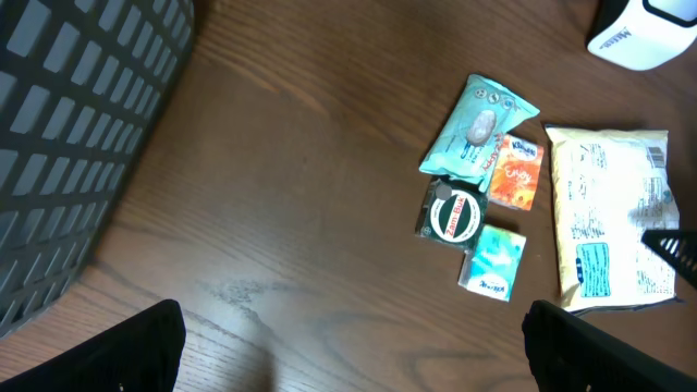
Give me the direct distance from the spot at pixel (136,358) to the spot at pixel (162,114). Give it in centimeters. Return JSON. -> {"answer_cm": 34.5}
farther from camera: the spot at pixel (15,186) or the spot at pixel (162,114)? Return JSON. -> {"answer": "spot at pixel (162,114)"}
Compute the depth of the spot at pixel (136,358) in camera coordinates. Give it in centimeters. Return JSON. -> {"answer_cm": 7.9}
Camera-to-spot at pixel (382,293) range (centimeters)? Return JSON. -> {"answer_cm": 39.4}
Find the real distance, not the image one, between the spot at pixel (647,61) and the spot at pixel (17,154). Give it in centimeters. Return JSON. -> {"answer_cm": 58.7}
What's farther from the viewpoint: the spot at pixel (17,154) or the spot at pixel (647,61)? Return JSON. -> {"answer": "spot at pixel (647,61)"}
